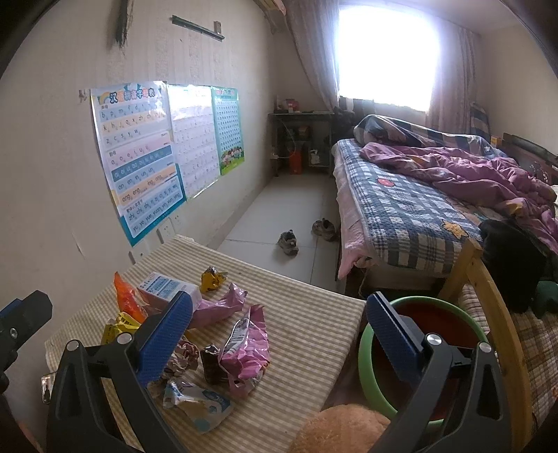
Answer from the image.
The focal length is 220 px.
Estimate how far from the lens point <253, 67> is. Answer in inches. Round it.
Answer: I'd estimate 59 in.
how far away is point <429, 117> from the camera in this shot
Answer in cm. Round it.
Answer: It's 189 cm away.
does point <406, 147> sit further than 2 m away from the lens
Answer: Nope.
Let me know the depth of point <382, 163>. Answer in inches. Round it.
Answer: About 39 in.
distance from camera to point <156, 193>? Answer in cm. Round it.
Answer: About 77 cm.
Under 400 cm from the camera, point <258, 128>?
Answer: Yep.
